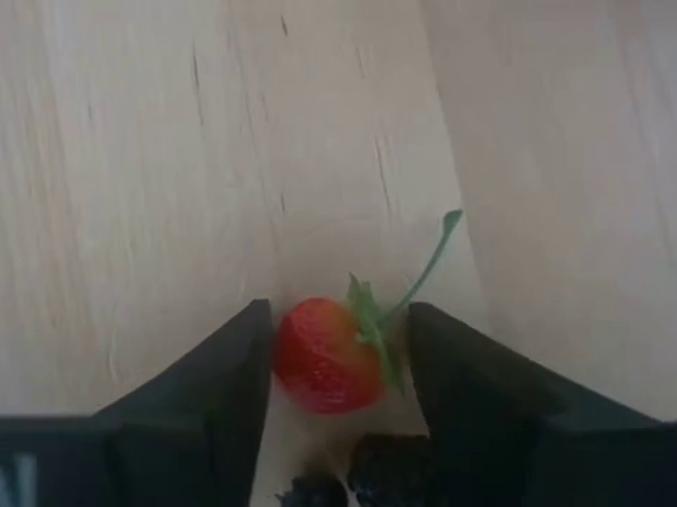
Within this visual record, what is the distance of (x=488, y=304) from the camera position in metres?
0.10

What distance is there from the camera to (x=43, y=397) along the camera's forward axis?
0.10 m

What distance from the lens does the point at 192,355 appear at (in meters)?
0.07

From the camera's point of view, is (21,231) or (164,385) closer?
(164,385)

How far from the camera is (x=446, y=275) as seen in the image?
105 millimetres

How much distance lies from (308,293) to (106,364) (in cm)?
4.8

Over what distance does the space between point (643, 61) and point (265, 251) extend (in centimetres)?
9.9

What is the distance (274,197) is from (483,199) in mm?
48

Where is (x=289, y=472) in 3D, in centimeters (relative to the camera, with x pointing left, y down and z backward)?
(1.0, 4.7, -9.7)

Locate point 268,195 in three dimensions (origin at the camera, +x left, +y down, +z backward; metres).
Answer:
(0.016, -0.013, -0.105)

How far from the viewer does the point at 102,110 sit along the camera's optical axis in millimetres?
104

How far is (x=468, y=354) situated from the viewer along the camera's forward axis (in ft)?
0.27

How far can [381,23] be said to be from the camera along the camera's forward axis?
0.11m

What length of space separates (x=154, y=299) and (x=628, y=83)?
4.73 inches

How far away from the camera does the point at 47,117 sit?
103 millimetres

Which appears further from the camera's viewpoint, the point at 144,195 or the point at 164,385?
the point at 144,195

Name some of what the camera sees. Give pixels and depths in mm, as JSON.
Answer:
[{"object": "small red strawberry", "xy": [326, 351], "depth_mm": 92}]
